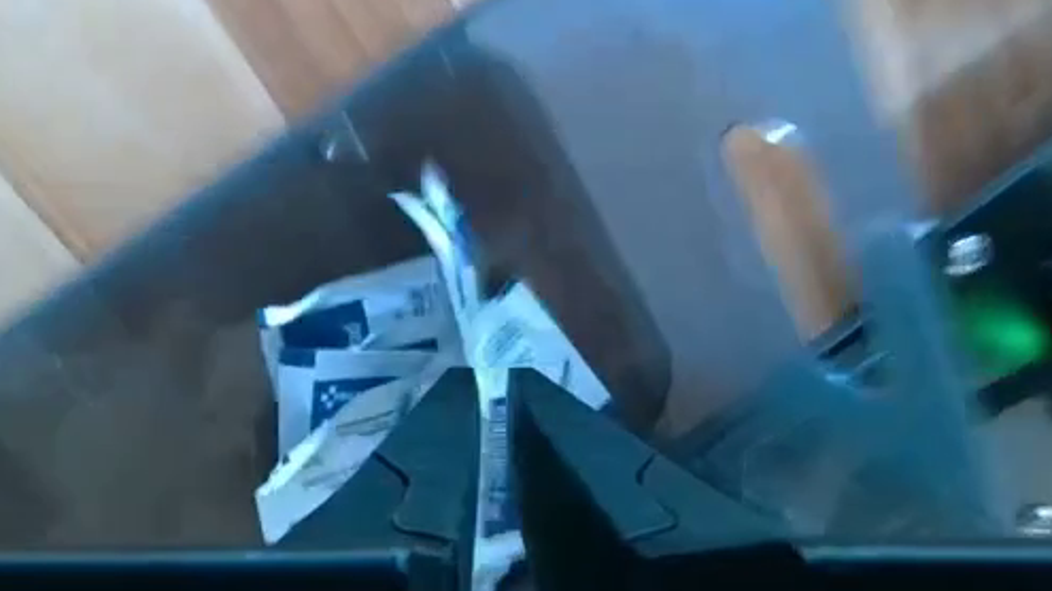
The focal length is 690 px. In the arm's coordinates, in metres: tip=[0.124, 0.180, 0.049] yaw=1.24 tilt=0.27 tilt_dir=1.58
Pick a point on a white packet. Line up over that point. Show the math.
White packet: at (324, 377)
Going straight down, the gripper lands at: (420, 293)
Gap right in the image ~ -0.023 m
Gap up in the image ~ -0.016 m
Image right, in the arm's axes = (cos(yaw), sin(yaw)) = (cos(1.24), sin(1.24)) = (0.325, 0.946)
Image up, in the arm's axes = (-sin(yaw), cos(yaw)) = (-0.946, 0.325)
Move = gap right * image right + gap up * image up = -0.023 * (0.325, 0.946) + (-0.016) * (-0.946, 0.325) = (0.008, -0.027) m
Target = tip + move = (0.124, 0.180) + (0.008, -0.027) = (0.132, 0.153) m
Length of the move = sqrt(0.008**2 + (-0.027)**2) = 0.028 m
Lined up to begin with (within 0.02 m)? 0.028 >= 0.02, so no
